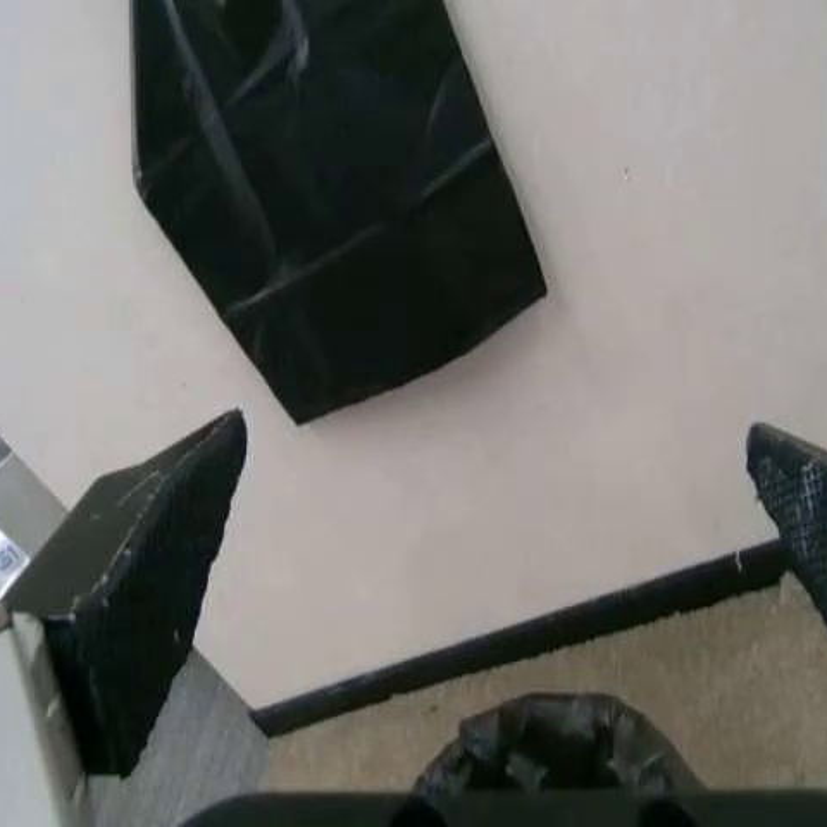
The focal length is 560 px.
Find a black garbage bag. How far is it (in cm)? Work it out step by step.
Pixel: (321, 173)
Opposite edges: (165, 231), (481, 112)
Size in the image = √((481 − 165)² + (231 − 112)²) = 338 px
Actual size ≈ 30.6 cm
Depth = focal length × actual size ÷ size in the image = 560 × 30.6 ÷ 338 = 50.7 cm
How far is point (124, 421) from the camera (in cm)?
68.7
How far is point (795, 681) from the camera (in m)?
0.60
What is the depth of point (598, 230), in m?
0.50
